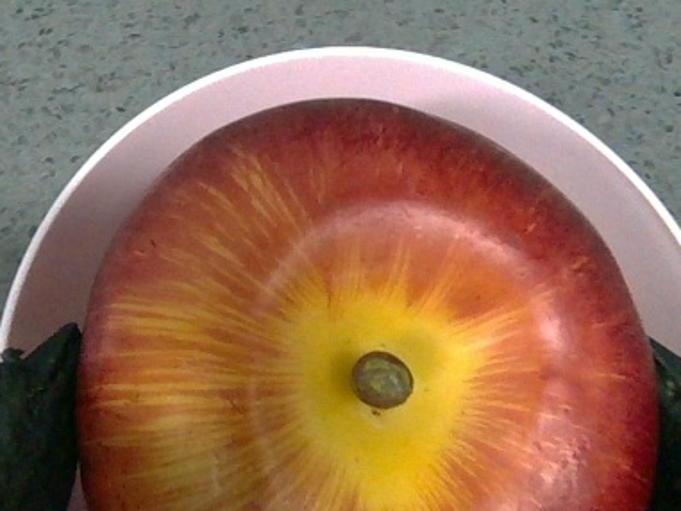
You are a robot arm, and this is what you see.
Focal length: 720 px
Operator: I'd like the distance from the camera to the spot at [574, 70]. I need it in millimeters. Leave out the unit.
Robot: 202
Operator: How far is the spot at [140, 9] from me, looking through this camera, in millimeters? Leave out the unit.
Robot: 180
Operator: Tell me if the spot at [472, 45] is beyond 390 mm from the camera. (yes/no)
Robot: no
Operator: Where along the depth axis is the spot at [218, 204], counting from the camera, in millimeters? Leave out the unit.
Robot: 81
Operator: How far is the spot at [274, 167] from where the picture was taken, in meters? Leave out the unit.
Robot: 0.083
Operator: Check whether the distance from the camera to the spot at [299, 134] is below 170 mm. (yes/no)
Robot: yes
